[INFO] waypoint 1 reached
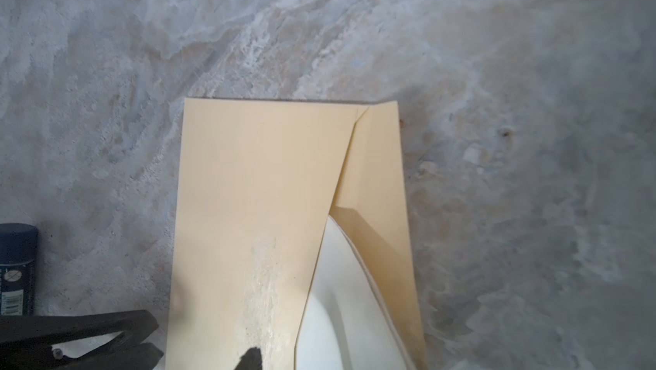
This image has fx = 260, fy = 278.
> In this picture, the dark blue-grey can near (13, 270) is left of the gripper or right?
Left.
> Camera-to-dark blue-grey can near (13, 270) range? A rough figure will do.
21 cm.
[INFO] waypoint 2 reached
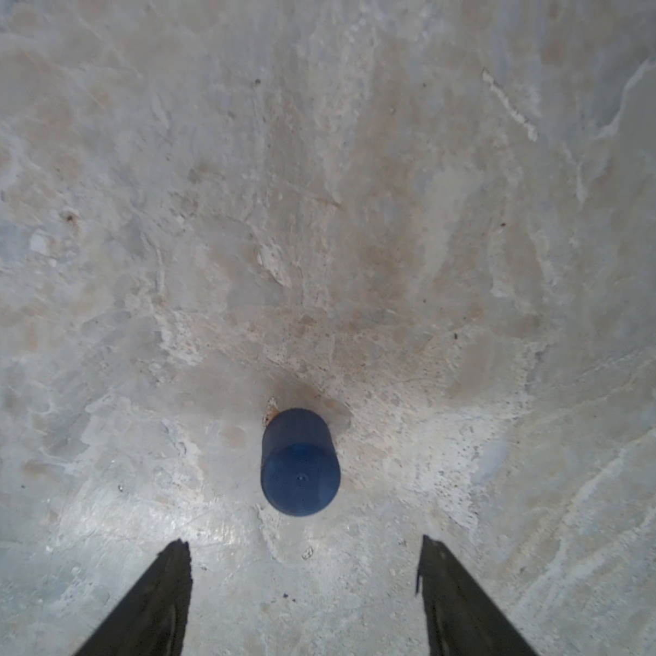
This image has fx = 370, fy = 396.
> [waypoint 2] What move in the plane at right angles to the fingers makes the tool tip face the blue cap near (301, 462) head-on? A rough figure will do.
Right by 0 cm, up by 1 cm.
